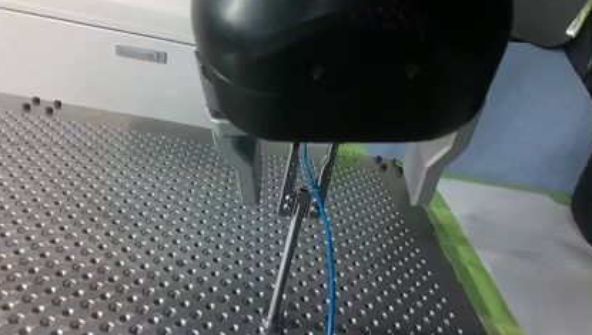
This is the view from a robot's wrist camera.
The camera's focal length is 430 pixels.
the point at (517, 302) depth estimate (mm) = 451
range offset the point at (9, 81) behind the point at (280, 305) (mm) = 761
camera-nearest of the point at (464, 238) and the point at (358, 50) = point at (358, 50)
